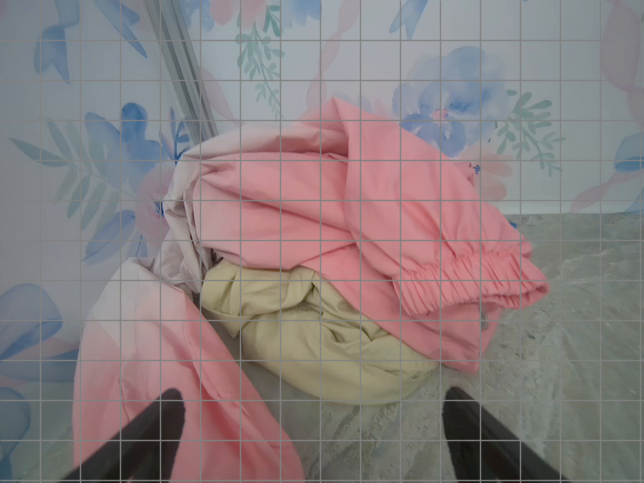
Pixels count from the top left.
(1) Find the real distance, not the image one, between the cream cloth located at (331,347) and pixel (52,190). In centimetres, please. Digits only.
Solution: 32.6
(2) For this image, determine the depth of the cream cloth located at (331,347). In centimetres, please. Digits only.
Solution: 22.4
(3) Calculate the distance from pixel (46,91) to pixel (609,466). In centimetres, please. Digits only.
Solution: 55.3
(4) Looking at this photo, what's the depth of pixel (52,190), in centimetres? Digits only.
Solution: 27.8
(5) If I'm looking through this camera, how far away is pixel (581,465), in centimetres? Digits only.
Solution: 17.8
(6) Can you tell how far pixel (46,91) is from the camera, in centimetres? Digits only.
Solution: 27.2
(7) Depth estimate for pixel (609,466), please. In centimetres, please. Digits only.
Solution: 17.7
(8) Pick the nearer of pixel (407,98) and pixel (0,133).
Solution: pixel (0,133)
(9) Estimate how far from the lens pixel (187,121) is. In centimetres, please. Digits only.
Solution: 45.9
